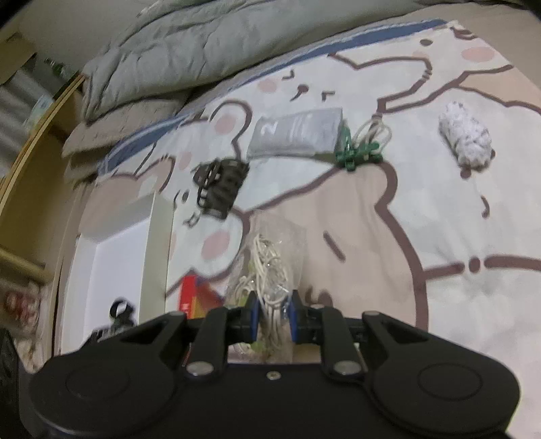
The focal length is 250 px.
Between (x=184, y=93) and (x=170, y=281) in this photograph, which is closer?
(x=170, y=281)

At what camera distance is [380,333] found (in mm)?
73

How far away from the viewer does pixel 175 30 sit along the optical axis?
0.509 m

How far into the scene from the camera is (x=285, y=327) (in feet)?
0.387

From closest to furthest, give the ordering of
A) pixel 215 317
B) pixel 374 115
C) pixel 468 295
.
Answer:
pixel 215 317
pixel 468 295
pixel 374 115

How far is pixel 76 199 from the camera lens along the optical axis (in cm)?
66.2

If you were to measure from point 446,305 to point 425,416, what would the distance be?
0.583 feet

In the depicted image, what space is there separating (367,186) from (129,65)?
687mm

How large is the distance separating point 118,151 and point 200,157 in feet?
1.126

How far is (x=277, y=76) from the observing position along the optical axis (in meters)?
0.379

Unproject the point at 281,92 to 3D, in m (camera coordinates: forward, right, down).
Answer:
(0.370, 0.009, -0.236)

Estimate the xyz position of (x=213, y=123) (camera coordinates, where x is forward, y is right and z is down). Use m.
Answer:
(0.429, -0.117, -0.209)

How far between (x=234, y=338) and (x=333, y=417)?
5.9 centimetres

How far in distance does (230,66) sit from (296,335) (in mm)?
635

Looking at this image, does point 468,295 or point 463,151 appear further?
point 463,151

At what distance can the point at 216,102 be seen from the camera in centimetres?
43.2

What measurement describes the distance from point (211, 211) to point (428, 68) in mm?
396

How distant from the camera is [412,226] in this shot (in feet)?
0.690

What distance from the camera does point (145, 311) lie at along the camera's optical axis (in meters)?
0.282

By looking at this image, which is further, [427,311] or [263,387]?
[427,311]

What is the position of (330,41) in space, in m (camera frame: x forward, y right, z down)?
(0.410, 0.115, -0.411)

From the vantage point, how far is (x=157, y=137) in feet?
1.740

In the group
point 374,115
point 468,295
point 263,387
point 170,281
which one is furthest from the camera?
point 170,281
